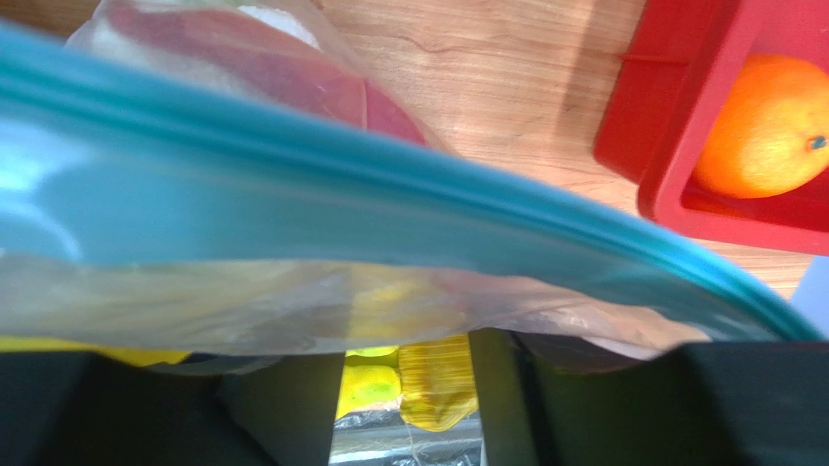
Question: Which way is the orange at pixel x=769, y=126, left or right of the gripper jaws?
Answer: I'd say right.

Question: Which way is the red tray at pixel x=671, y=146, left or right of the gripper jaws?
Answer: I'd say right.

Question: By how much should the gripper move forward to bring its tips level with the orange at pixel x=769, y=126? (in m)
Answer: About 0.081 metres along the axis.

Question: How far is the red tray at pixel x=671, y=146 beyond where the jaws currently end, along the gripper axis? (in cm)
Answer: 6.1 centimetres or so.

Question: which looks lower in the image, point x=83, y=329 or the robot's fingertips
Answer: In the image, point x=83, y=329 appears lower than the robot's fingertips.

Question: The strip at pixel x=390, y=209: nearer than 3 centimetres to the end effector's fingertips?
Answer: No.

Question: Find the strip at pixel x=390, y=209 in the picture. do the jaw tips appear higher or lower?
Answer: In the picture, the jaw tips appear lower than the strip at pixel x=390, y=209.

